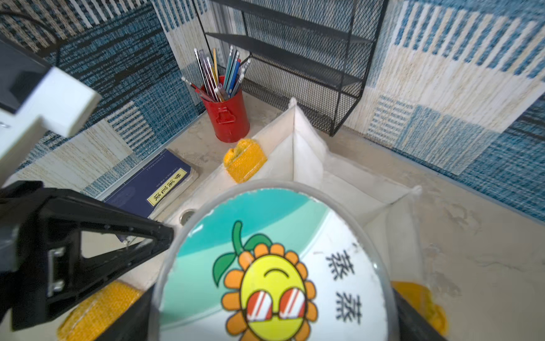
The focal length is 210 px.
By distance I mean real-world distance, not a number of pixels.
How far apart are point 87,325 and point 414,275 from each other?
22.7 centimetres

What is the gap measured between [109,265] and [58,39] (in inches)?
16.81

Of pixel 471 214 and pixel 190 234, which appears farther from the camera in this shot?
pixel 471 214

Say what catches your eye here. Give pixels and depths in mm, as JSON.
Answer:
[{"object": "red pencil cup", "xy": [226, 116], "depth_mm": 474}, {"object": "blue book", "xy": [159, 184], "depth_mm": 463}]

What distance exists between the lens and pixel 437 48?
0.34 meters

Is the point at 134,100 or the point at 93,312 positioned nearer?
the point at 93,312

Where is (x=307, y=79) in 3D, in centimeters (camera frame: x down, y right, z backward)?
(-20.5, 8.5, -50.5)

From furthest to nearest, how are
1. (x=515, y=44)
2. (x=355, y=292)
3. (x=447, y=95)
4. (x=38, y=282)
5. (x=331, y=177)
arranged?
(x=447, y=95) > (x=515, y=44) > (x=331, y=177) > (x=38, y=282) > (x=355, y=292)

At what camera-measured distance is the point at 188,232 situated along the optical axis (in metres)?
0.07

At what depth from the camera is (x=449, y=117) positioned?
38.3 centimetres

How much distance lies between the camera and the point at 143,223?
158mm

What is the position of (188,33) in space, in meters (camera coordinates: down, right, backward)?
(-0.324, -0.215, -0.527)

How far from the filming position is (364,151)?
482 millimetres

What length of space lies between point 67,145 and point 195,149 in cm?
25.3

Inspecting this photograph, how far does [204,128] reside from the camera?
0.57 m

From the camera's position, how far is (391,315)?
0.216ft

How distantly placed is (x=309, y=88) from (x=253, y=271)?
514 millimetres

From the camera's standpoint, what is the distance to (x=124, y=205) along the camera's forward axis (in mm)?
444
